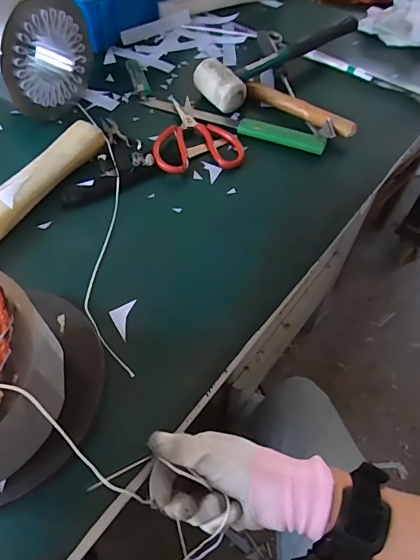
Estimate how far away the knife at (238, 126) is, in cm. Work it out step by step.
Edge pixels: (147, 98), (324, 147)
Physical span across the line of sight ~ 24.9 cm
Span in the image = sqrt((324 - 147)**2 + (147 - 98)**2) = 184 px
Focal length ~ 420 px
Depth = focal length * physical span / span in the image = 420 * 24.9 / 184 = 56.8 cm
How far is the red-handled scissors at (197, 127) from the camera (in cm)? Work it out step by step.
Edge pixels: (166, 129), (233, 169)
Physical span across the line of sight ~ 10.4 cm
Span in the image = sqrt((233 - 166)**2 + (169 - 129)**2) = 78 px
Depth = focal length * physical span / span in the image = 420 * 10.4 / 78 = 56.0 cm
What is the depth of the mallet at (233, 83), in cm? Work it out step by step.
Edge pixels: (192, 77), (357, 28)
Physical span across the line of sight ~ 25.3 cm
Span in the image = sqrt((357 - 192)**2 + (77 - 28)**2) = 172 px
Depth = focal length * physical span / span in the image = 420 * 25.3 / 172 = 61.8 cm
